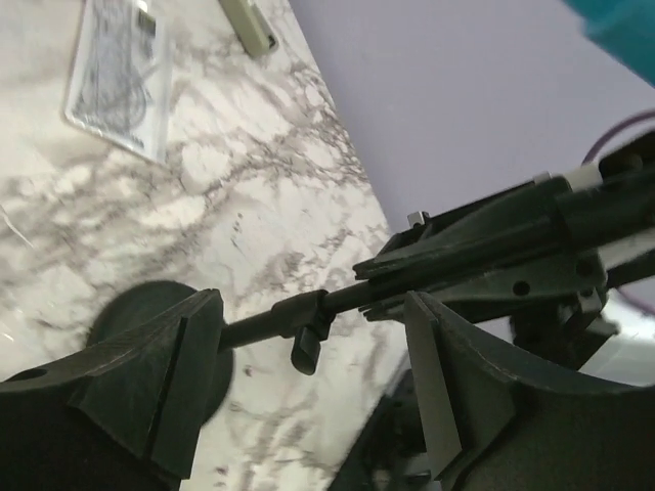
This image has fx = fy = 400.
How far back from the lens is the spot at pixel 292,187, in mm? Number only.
510
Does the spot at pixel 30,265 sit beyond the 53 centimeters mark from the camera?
no
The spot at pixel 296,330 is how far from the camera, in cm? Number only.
20.1
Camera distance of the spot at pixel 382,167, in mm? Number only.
743
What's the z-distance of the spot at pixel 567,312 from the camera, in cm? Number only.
30.6
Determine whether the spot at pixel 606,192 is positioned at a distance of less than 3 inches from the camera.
no
